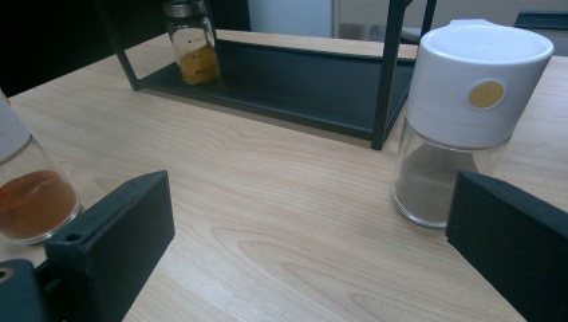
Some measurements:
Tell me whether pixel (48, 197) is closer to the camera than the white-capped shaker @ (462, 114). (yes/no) No.
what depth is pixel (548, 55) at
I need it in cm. Approx. 12.1 cm.
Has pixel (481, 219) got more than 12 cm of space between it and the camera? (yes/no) No.
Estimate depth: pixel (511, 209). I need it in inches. Approx. 2.7 in.
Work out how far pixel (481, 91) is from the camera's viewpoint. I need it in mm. Approx. 127 mm.
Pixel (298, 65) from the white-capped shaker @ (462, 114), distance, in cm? Approx. 32.4 cm.
